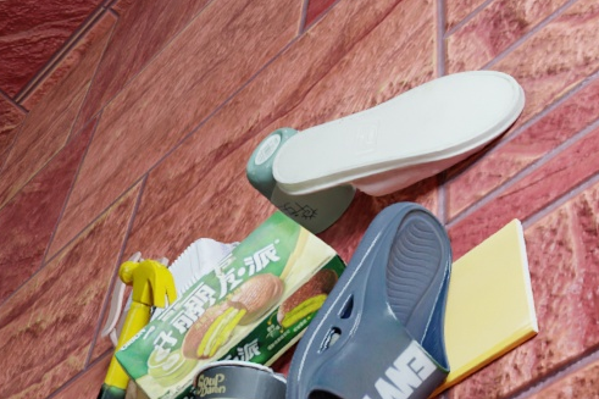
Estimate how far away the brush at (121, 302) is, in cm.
151.8
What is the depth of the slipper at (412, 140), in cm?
115.7
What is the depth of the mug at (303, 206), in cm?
127.1
